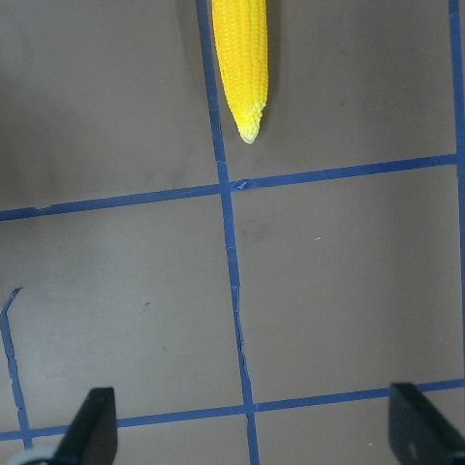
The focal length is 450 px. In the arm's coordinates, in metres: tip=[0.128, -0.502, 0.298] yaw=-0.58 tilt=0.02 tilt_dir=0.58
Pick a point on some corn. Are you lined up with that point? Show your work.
Corn: at (238, 19)
Where the gripper would land: (228, 264)
Offset right in the picture: about 0.013 m
Offset up in the picture: about 0.221 m
Picture right, in the arm's axes = (cos(yaw), sin(yaw)) = (cos(-0.58), sin(-0.58)) = (0.836, -0.548)
Picture up, in the arm's axes = (-sin(yaw), cos(yaw)) = (0.548, 0.836)
Move = offset right * picture right + offset up * picture up = 0.013 * (0.836, -0.548) + 0.221 * (0.548, 0.836) = (0.132, 0.178) m
Target = tip + move = (0.128, -0.502) + (0.132, 0.178) = (0.260, -0.324) m
Distance to move = sqrt(0.132^2 + 0.178^2) = 0.222 m
Lined up (within 0.02 m)? 0.222 >= 0.02, so no
